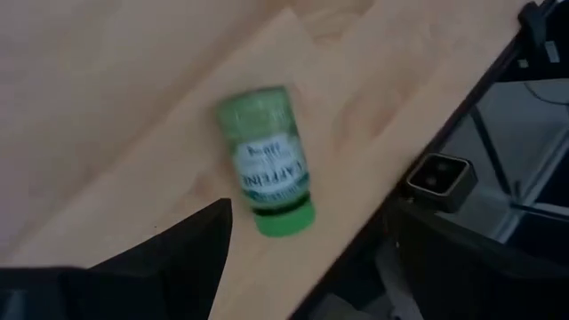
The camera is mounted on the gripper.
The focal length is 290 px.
Looking at point (533, 228) and point (69, 182), the one further back is point (533, 228).
The photo places point (276, 35) at a depth of 21.5 cm.
Depth-wise, point (294, 91) exceeds point (263, 183) by 4.7 cm.
